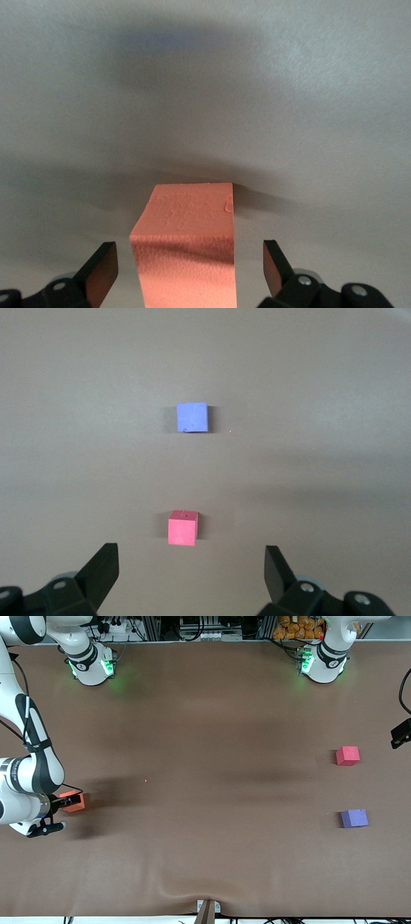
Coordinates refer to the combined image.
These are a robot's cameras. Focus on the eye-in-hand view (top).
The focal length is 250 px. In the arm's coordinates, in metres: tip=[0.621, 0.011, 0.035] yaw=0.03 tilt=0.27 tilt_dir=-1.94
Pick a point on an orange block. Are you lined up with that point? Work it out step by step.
Orange block: pixel (187, 246)
Where the gripper would land: (190, 245)
Gap right in the picture ≈ 0.002 m
Gap up in the picture ≈ 0.018 m
Picture right, in the arm's axes = (cos(yaw), sin(yaw)) = (cos(0.03), sin(0.03)) = (1.000, 0.030)
Picture up, in the arm's axes = (-sin(yaw), cos(yaw)) = (-0.030, 1.000)
Move = gap right · picture right + gap up · picture up = 0.002 · (1.000, 0.030) + 0.018 · (-0.030, 1.000) = (0.001, 0.018) m
New position = tip + move = (0.621, 0.011) + (0.001, 0.018) = (0.622, 0.029) m
Length of the move = √(0.001² + 0.018²) = 0.018 m
Lined up (within 0.02 m)? 0.018 < 0.02, so yes
